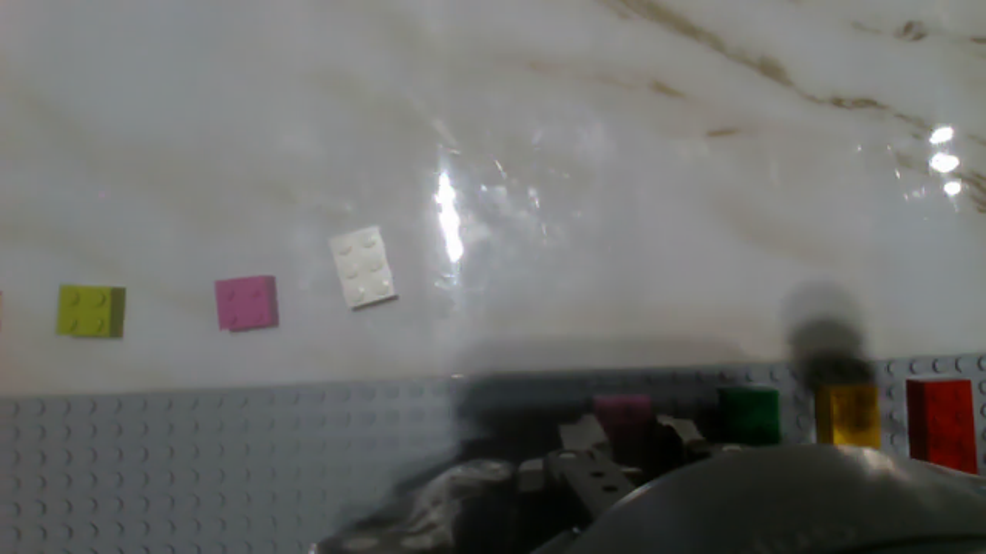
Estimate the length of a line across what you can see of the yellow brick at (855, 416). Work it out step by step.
Actual size ~ 2.0 cm
Opposite edges: (817, 416), (878, 416)
Size in the image = 878 - 817 = 61 px
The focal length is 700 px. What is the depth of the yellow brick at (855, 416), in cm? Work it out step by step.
Distance = focal length * actual size / size in the image = 700 * 2.0 / 61 = 23.0 cm
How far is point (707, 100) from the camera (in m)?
0.24
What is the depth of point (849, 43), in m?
0.24
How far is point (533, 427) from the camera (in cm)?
23.0
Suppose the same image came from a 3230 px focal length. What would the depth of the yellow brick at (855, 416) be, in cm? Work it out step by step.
Distance = focal length * actual size / size in the image = 3230 * 2.0 / 61 = 105.9 cm
